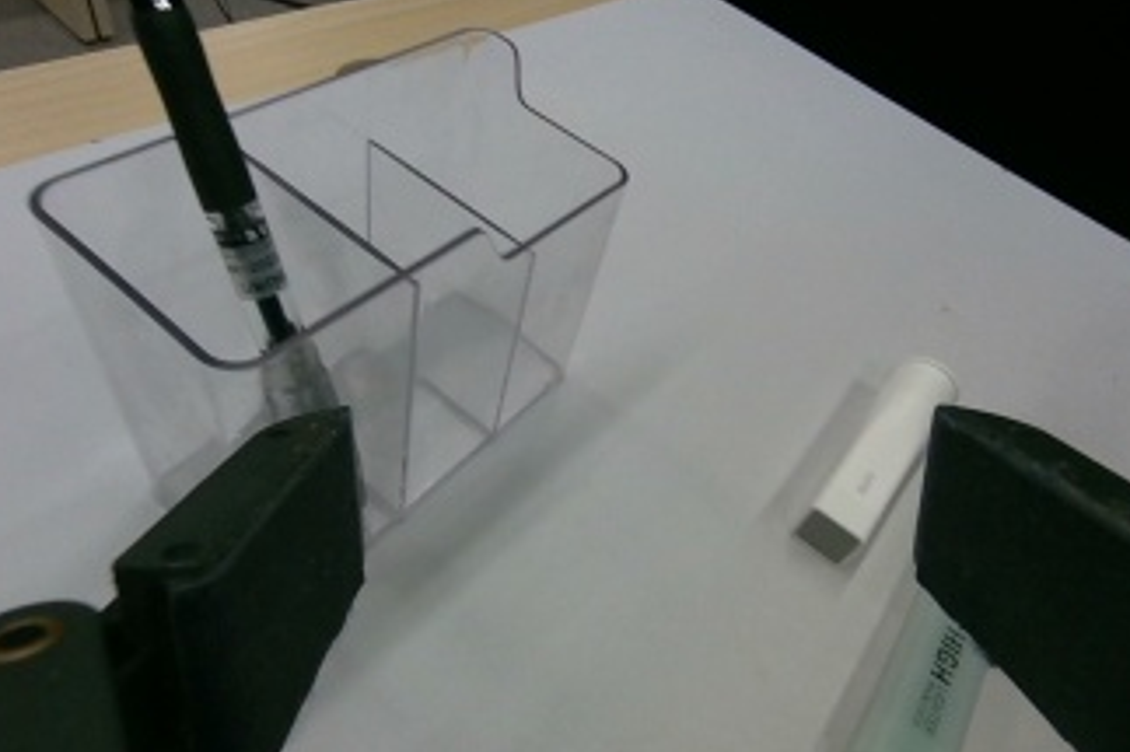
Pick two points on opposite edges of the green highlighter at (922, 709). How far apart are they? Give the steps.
Real size ≈ 2.6 cm
Edge pixels: (871, 692), (967, 724)
Apparent size = √((967 − 871)² + (724 − 692)²) = 101 px
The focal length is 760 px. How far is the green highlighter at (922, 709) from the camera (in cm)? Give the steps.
Depth = focal length × real size / apparent size = 760 × 2.6 / 101 = 19.6 cm
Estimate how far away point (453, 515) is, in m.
0.230
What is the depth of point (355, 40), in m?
0.432
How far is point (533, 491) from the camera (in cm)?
24.2
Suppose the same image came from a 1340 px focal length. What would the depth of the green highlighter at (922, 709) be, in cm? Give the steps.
Depth = focal length × real size / apparent size = 1340 × 2.6 / 101 = 34.5 cm
